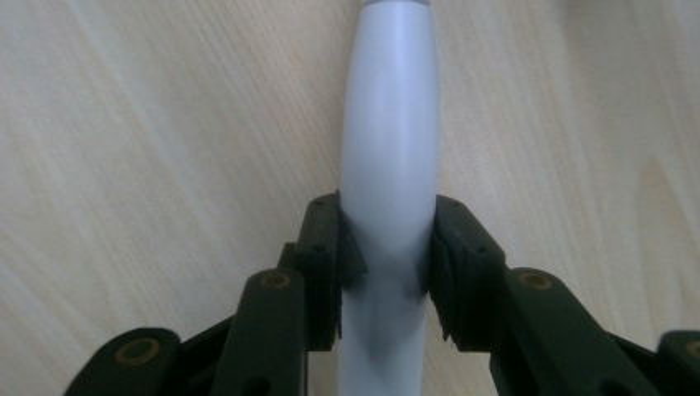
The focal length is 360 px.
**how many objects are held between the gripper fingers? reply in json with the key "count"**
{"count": 1}

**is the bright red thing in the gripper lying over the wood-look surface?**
it's white, not red

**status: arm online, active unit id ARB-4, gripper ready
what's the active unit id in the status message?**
ARB-4

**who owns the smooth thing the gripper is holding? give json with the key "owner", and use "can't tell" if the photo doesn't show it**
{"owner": "can't tell"}

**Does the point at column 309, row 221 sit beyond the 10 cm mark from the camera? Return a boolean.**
False

